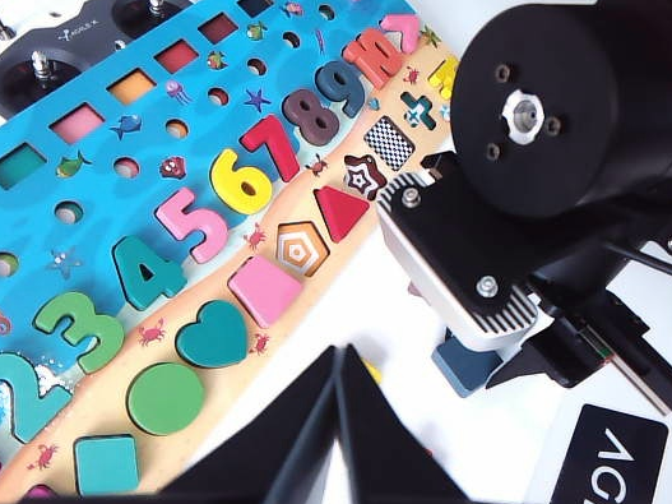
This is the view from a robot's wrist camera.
(1) Estimate the camera's range to the surface at (624, 82). Report lengths in mm. No need to be exact.
Solution: 142 millimetres
(2) Depth estimate for the surface at (230, 428), please. Report lengths in mm. No need to be exact.
Solution: 298 millimetres
(3) How far off is the surface at (525, 444) from whoever took this picture (mm)? No need to be exact.
Solution: 340 millimetres
(4) Please compute the straight-line distance between the surface at (116, 416) and the surface at (624, 82). Report lengths in mm. No need to be exact.
Solution: 250 millimetres
